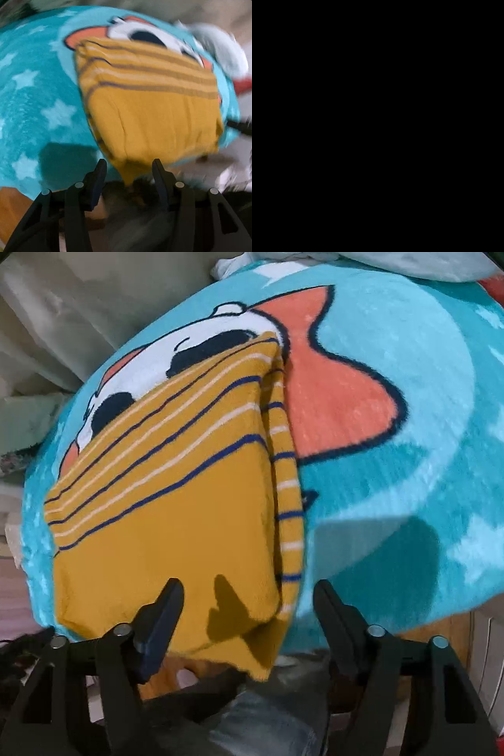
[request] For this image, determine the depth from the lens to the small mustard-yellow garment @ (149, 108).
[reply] 223 mm.
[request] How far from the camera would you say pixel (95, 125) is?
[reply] Roughly 196 mm.
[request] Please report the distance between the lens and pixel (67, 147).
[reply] I'd estimate 180 mm.
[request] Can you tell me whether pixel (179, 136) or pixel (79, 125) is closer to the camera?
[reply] Pixel (79, 125) is the nearer one.
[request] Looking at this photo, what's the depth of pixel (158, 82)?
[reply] Pixel (158, 82) sits about 240 mm away.
